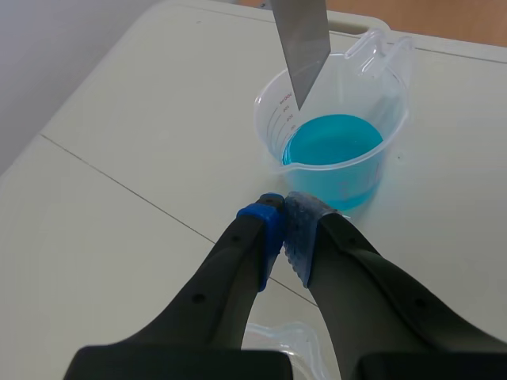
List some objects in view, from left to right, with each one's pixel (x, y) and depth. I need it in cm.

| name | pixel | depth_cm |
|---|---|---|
| blue liquid | [325, 139] | 26.8 |
| clear plastic measuring cup | [369, 81] | 22.3 |

